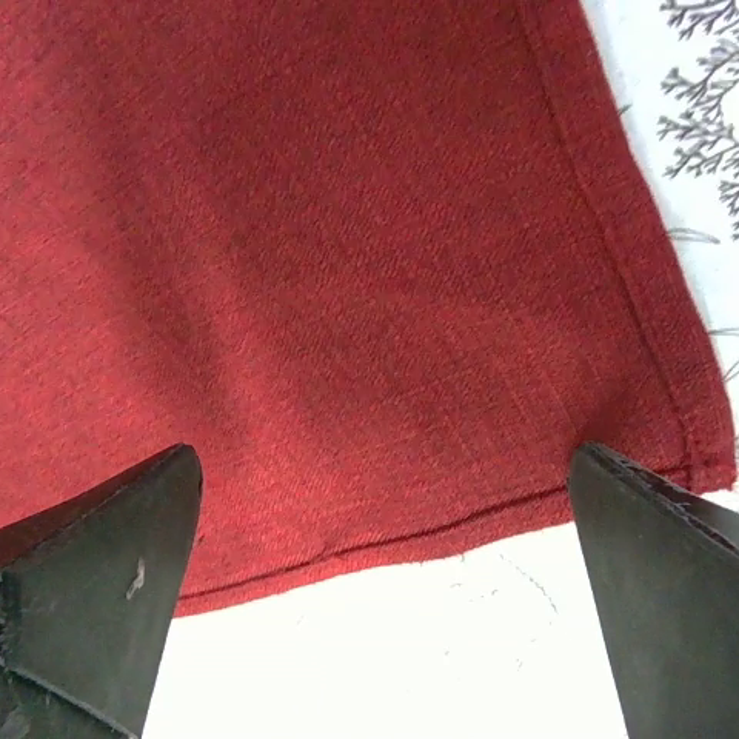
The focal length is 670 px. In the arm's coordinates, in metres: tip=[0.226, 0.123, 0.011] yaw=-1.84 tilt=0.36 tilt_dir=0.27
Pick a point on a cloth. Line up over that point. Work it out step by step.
Cloth: at (130, 227)
Where the gripper would land: (392, 434)
Offset right in the image: about -0.056 m
Offset up in the image: about 0.048 m
Image right, in the arm's axes = (cos(yaw), sin(yaw)) = (cos(-1.84), sin(-1.84)) = (-0.266, -0.964)
Image up, in the arm's axes = (-sin(yaw), cos(yaw)) = (0.964, -0.266)
Move = offset right * image right + offset up * image up = -0.056 * (-0.266, -0.964) + 0.048 * (0.964, -0.266) = (0.061, 0.041) m
New position = tip + move = (0.226, 0.123) + (0.061, 0.041) = (0.287, 0.164) m
Length of the move = sqrt(0.061^2 + 0.041^2) = 0.073 m
Already lined up (within 0.02 m)? 0.073 >= 0.02, so no
